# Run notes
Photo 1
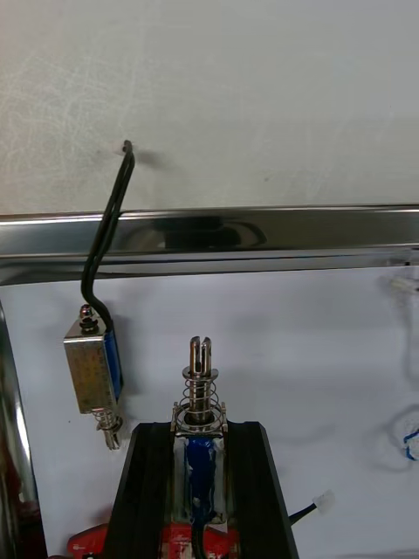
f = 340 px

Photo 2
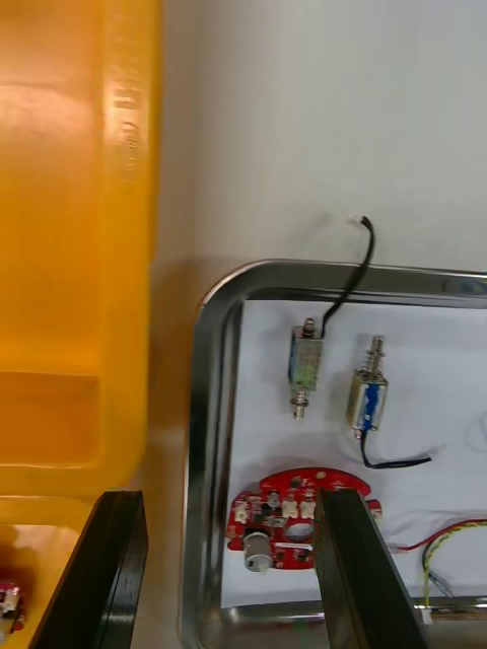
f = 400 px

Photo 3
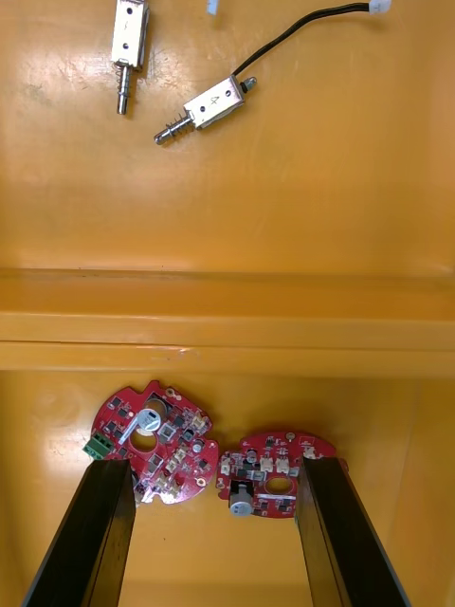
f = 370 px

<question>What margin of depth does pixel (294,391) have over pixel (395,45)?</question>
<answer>5.8 centimetres</answer>
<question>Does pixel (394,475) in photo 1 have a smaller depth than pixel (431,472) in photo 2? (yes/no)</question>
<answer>yes</answer>
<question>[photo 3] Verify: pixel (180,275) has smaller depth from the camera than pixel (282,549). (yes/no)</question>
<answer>yes</answer>
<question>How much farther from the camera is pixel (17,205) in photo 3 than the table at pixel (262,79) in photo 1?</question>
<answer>10.7 centimetres</answer>
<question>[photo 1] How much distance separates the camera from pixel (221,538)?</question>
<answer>13.2 centimetres</answer>
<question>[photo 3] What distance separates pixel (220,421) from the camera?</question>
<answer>26.0 centimetres</answer>
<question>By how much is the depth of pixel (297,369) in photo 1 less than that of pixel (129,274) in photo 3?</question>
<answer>9.3 centimetres</answer>
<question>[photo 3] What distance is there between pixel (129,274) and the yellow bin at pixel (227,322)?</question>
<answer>8.5 centimetres</answer>
